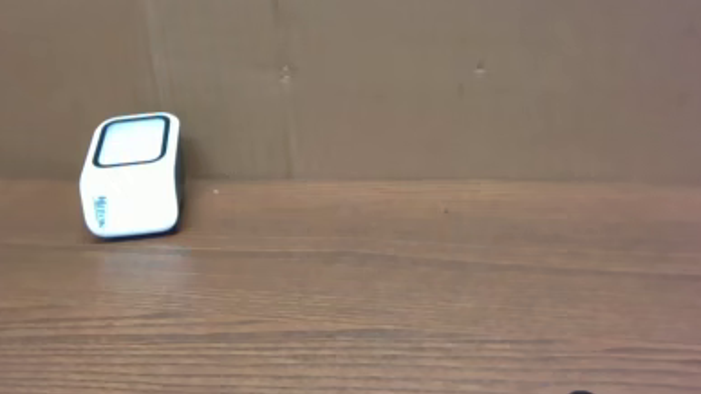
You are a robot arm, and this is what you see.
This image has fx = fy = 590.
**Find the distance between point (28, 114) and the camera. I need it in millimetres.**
672mm

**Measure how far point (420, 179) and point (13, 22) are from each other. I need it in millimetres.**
489mm

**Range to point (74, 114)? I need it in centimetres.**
66.1cm

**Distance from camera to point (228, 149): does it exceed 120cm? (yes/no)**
no

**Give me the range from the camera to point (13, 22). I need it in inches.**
24.6in

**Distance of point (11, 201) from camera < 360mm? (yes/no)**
no

